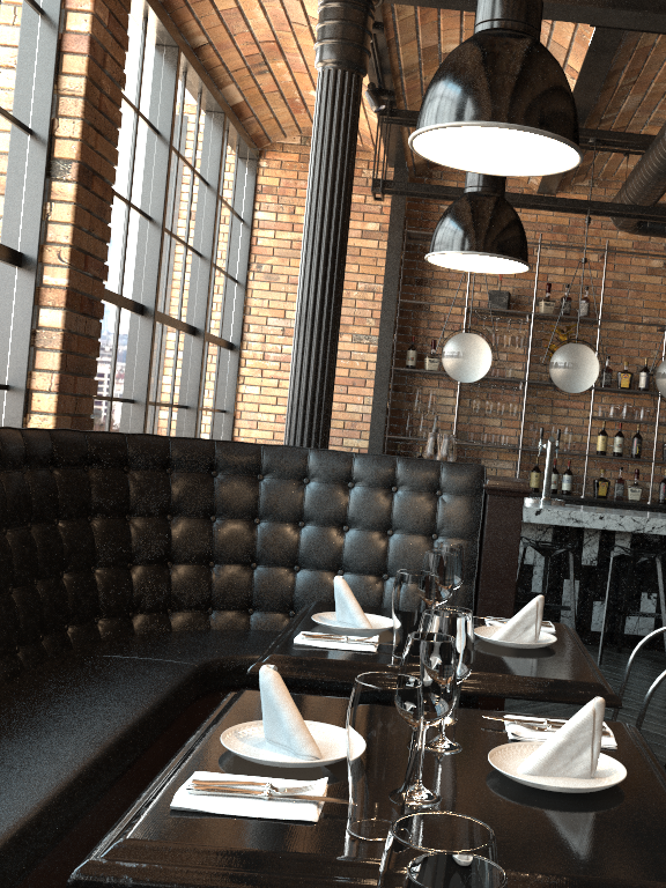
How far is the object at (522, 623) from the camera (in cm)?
282.7
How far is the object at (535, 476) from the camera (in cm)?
876.8
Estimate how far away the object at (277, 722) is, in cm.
170.9
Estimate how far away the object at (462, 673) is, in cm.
181.1
